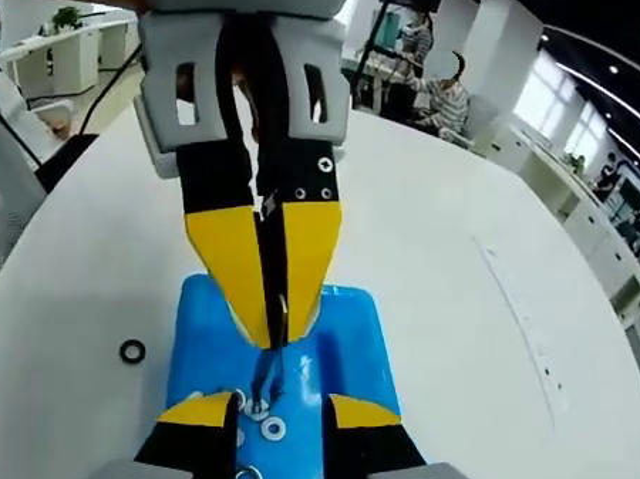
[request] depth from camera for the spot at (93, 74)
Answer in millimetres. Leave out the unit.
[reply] 2204
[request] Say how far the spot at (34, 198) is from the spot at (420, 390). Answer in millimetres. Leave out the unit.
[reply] 431
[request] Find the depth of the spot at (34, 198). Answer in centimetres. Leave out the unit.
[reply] 21.7
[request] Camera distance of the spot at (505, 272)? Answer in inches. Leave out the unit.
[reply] 15.4
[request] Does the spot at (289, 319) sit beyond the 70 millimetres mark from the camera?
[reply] Yes
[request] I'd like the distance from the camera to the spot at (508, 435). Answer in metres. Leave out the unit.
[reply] 0.197
